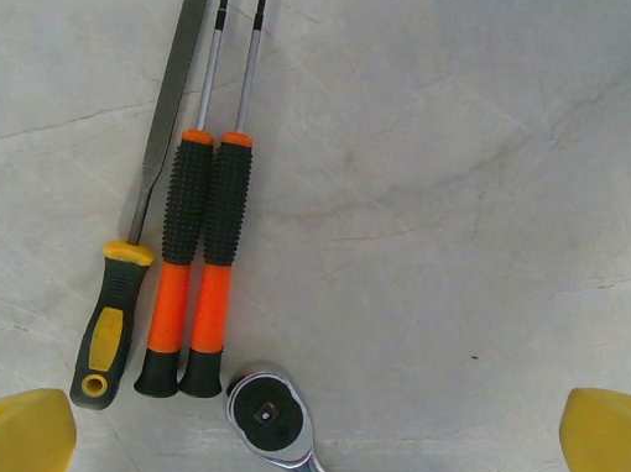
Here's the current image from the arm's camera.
Q: In gripper coordinates, how is the screwdriver at (225,209) offset from the fingertips?
(1) right by 3.1 centimeters, up by 0.6 centimeters and forward by 8.7 centimeters (2) left by 3.1 centimeters, up by 0.6 centimeters and forward by 8.7 centimeters
A: 2
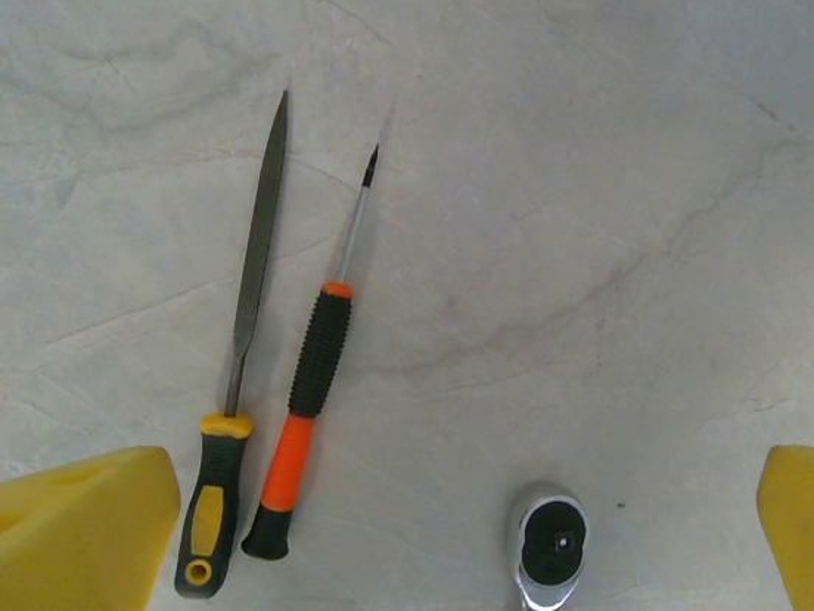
Q: In gripper coordinates, how is the screwdriver at (267,542) offset from the fingertips?
(1) left by 6.7 centimeters, up by 9.8 centimeters and forward by 6.4 centimeters (2) left by 6.7 centimeters, down by 9.8 centimeters and forward by 6.4 centimeters (3) right by 6.7 centimeters, down by 9.8 centimeters and forward by 6.4 centimeters (4) right by 6.7 centimeters, up by 9.8 centimeters and forward by 6.4 centimeters
A: 2
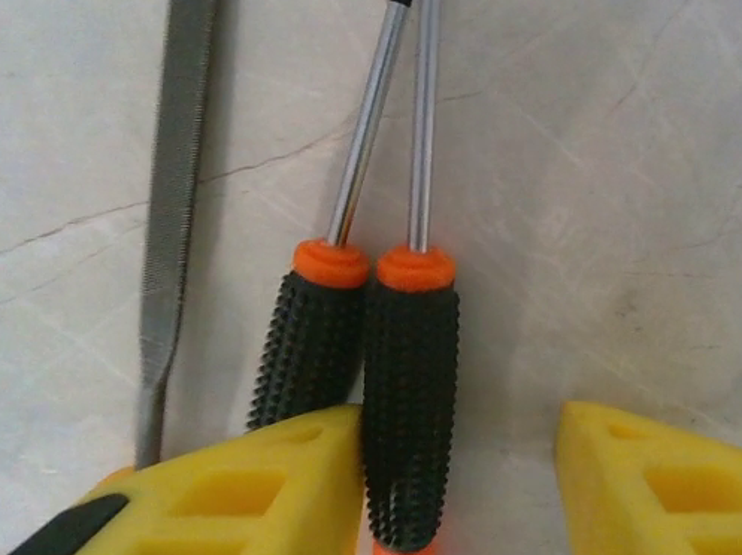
Q: In gripper coordinates, how is the screwdriver at (312,343) offset from the fingertips?
(1) right by 2.1 centimeters, up by 1.9 centimeters and back by 0.2 centimeters (2) left by 2.1 centimeters, up by 1.9 centimeters and back by 0.2 centimeters
A: 2
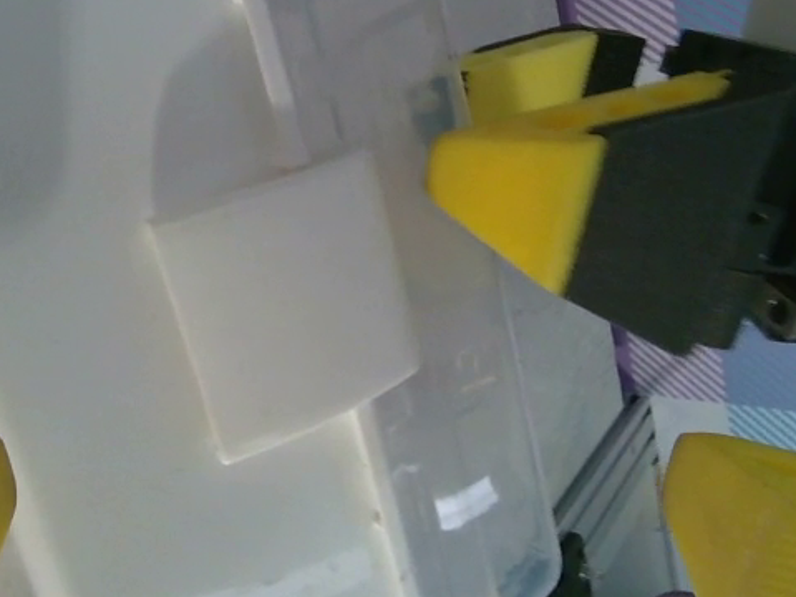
Q: In gripper coordinates, how is the opaque white block at (281,274) offset from the fingertips?
A: Left by 1.1 centimeters, up by 0.8 centimeters and forward by 4.2 centimeters
